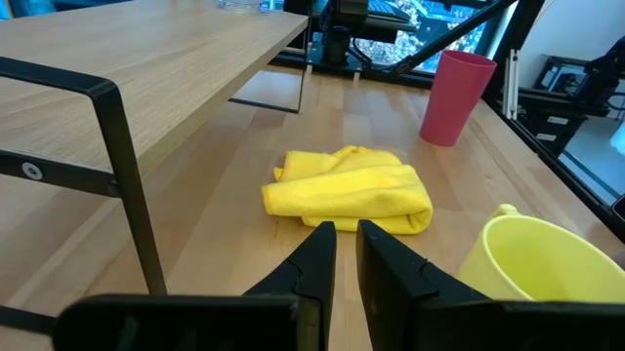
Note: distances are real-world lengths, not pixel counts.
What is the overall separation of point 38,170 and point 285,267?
0.115 metres

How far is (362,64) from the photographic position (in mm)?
740

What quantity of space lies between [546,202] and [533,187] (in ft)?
0.103

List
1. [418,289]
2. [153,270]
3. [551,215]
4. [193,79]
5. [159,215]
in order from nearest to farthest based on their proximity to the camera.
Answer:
[418,289] < [153,270] < [193,79] < [159,215] < [551,215]

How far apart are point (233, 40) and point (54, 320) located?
256mm

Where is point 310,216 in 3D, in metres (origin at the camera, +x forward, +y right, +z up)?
(0.314, -0.005, -0.038)

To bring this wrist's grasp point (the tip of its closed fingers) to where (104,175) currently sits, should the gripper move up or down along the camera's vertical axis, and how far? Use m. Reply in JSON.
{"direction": "up", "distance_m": 0.020}

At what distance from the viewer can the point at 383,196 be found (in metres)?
0.313

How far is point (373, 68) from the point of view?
2.389ft

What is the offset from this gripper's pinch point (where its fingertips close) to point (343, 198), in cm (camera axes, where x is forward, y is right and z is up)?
(20.2, 1.7, -0.1)

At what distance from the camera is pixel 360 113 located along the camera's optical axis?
0.569 meters

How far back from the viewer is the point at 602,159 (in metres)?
1.693

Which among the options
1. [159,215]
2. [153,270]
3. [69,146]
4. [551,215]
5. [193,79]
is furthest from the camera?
[551,215]

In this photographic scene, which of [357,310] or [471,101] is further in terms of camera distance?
[471,101]

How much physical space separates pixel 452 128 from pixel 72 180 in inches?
19.04

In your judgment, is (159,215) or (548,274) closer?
(548,274)

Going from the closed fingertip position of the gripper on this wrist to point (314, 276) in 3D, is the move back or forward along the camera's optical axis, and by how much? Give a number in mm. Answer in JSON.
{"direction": "back", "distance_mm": 45}

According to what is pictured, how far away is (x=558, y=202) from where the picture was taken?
1.359ft

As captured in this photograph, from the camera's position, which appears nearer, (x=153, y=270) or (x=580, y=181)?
(x=153, y=270)

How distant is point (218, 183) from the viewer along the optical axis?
0.356 metres

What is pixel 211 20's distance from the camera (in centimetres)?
33.7

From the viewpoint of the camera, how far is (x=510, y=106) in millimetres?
638

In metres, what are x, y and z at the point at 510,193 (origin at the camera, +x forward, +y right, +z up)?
(0.416, 0.259, -0.020)

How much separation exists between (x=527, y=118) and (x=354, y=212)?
0.613 metres

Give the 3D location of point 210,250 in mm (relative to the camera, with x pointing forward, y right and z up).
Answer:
(280, -93, -64)

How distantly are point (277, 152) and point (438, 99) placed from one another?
0.255 metres

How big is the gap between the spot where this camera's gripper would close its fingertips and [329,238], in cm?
2.3
